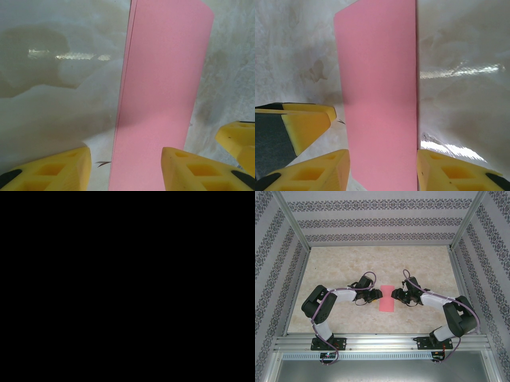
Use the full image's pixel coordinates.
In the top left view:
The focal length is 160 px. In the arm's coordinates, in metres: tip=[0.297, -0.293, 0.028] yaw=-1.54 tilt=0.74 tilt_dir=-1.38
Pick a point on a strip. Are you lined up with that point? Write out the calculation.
Strip: at (125, 175)
Going straight down, the gripper lands at: (112, 143)
Error right in the picture: about 0.011 m
Error up in the picture: about -0.035 m
Picture right, in the arm's axes = (cos(yaw), sin(yaw)) = (cos(-1.54), sin(-1.54)) = (0.031, -1.000)
Picture up, in the arm's axes = (-sin(yaw), cos(yaw)) = (1.000, 0.031)
Move = error right * picture right + error up * picture up = 0.011 * (0.031, -1.000) + (-0.035) * (1.000, 0.031) = (-0.035, -0.012) m
Target = tip + move = (0.297, -0.293) + (-0.035, -0.012) = (0.262, -0.305) m
Length of the move = sqrt((-0.035)^2 + (-0.012)^2) = 0.037 m
Lined up (within 0.02 m)? 0.037 >= 0.02, so no
